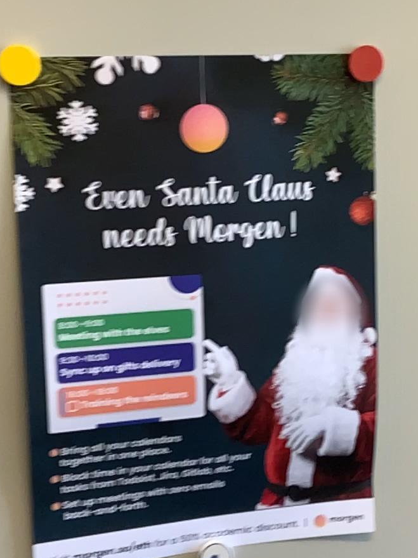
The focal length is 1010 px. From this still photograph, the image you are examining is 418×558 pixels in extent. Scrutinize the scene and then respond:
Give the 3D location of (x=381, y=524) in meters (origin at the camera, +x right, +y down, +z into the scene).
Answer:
(0.16, 0.22, 0.92)

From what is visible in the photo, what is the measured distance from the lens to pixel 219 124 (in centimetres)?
81

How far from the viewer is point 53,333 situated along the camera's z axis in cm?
80

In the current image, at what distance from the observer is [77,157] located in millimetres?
788

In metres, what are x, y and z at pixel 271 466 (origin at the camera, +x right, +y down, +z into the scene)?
(0.05, 0.16, 0.88)

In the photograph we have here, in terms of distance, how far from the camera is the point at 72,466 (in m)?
0.83

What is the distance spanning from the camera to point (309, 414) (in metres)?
0.87

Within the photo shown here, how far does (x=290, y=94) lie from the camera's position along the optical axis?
0.82 m

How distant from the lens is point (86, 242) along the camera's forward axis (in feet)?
2.62

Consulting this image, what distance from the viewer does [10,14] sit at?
759 millimetres

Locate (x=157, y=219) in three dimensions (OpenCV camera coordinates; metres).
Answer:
(-0.04, -0.05, 0.81)

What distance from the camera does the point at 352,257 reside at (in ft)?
2.82
